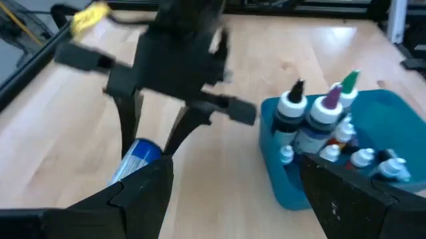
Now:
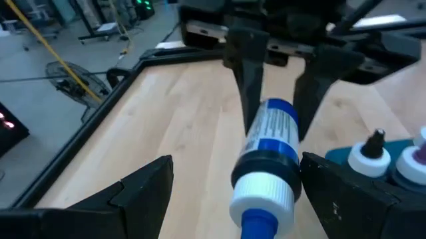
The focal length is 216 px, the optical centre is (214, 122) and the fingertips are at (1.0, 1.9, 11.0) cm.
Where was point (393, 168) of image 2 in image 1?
[308, 112]
